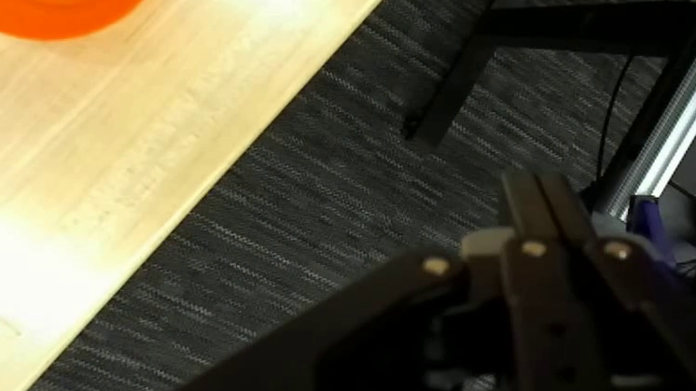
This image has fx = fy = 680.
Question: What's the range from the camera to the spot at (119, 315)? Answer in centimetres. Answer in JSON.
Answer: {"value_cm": 150.2}

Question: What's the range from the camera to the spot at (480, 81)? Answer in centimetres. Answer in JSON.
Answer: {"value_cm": 153.6}

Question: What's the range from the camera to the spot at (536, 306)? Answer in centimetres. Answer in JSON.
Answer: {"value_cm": 10.0}

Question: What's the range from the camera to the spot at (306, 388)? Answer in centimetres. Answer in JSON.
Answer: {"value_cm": 9.2}

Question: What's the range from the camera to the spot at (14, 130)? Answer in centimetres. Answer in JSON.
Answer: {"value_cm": 41.6}

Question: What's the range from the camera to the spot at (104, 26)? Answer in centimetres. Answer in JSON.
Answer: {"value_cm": 38.0}

